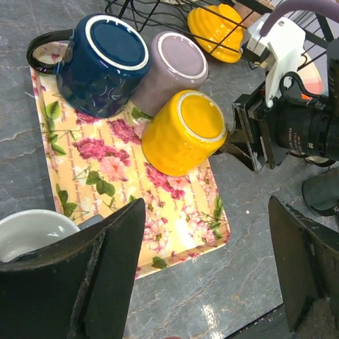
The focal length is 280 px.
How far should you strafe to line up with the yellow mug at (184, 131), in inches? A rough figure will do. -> 1 to the left
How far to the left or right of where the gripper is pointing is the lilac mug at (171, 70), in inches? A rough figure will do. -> 2 to the left
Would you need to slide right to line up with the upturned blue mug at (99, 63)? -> Nope
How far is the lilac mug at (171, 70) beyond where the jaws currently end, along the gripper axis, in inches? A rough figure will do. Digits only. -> 9
